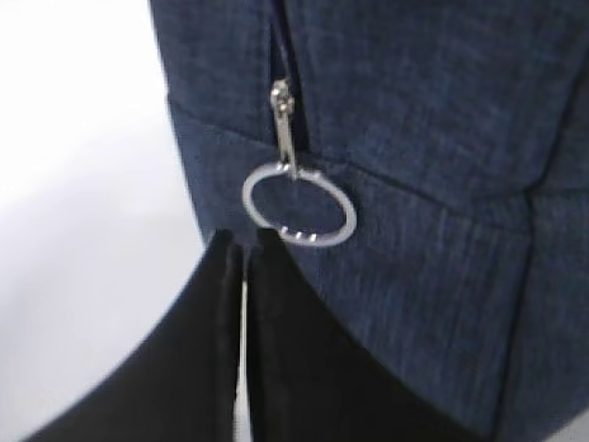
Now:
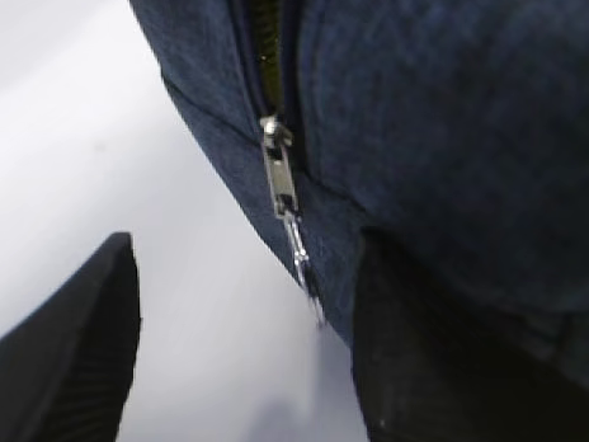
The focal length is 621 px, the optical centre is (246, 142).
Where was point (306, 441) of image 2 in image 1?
out of view
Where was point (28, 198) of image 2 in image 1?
out of view
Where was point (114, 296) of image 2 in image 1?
on the gripper
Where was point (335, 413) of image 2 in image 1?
hidden
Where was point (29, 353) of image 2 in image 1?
on the gripper
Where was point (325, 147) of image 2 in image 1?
moved
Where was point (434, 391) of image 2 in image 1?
on the gripper
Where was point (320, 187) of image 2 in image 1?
moved
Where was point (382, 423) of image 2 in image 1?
on the gripper
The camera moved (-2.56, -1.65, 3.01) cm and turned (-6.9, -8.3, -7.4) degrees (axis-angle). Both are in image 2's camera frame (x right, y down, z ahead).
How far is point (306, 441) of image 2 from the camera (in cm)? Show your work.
Same point in image 1: out of view, so can't triangulate
Estimated depth ≈ 18.6 cm
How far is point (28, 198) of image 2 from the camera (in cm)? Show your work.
Same point in image 1: out of view, so can't triangulate
Estimated depth ≈ 31.0 cm
